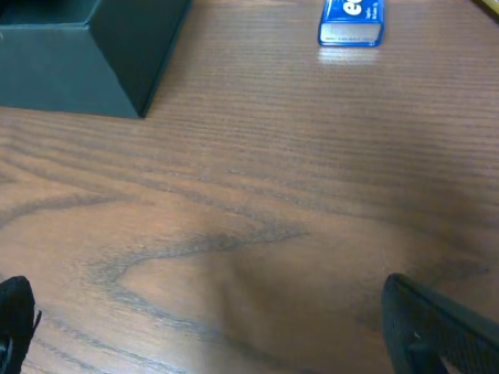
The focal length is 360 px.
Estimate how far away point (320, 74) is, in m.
0.233
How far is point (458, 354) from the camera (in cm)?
6.4
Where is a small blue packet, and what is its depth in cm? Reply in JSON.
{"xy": [352, 15], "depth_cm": 22.3}
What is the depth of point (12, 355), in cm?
8.8
